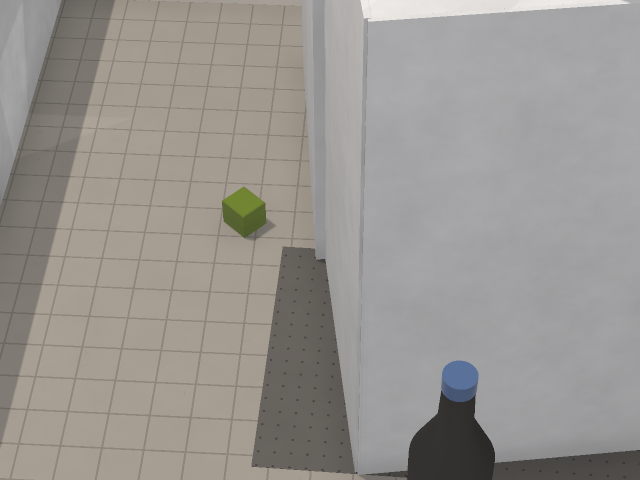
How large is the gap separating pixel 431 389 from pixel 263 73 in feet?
2.16

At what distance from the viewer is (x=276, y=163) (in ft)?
5.84

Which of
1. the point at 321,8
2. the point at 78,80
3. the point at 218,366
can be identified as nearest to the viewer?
the point at 321,8

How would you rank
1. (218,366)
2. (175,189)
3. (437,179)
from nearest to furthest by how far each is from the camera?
(437,179), (218,366), (175,189)

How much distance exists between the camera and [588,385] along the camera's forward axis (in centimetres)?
139.7

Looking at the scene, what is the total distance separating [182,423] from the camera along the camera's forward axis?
4.977ft

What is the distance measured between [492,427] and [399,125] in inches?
17.07

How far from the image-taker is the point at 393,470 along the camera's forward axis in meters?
1.47

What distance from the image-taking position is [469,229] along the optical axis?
3.982 ft

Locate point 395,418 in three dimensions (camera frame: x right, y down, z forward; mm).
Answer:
(74, 174, 1405)

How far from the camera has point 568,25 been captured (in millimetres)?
1060

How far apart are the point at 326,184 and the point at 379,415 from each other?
0.932 feet

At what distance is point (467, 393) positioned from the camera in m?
1.18

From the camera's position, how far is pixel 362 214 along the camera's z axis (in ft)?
3.91

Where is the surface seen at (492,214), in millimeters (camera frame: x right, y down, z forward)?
(144, -21, 1203)

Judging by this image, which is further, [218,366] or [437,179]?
[218,366]

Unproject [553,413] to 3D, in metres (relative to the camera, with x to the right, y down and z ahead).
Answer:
(0.231, 0.172, 1.426)

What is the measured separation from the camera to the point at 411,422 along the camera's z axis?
1413 millimetres

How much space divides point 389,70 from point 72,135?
827mm

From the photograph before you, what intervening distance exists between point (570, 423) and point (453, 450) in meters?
0.26

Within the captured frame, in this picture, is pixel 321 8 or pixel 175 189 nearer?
pixel 321 8

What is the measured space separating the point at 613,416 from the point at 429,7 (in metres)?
0.56

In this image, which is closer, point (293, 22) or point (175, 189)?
point (175, 189)
